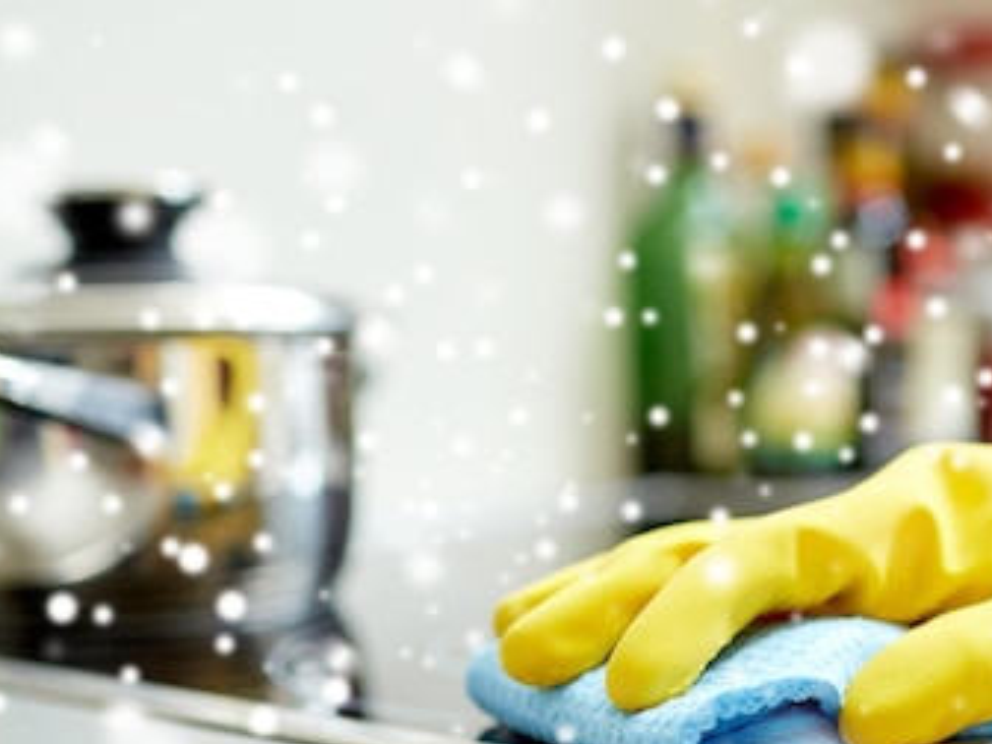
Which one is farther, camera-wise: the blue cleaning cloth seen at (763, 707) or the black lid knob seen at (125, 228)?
the black lid knob
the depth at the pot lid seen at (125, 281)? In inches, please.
38.4 in
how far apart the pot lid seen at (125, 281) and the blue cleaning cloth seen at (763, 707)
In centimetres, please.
34.1 cm
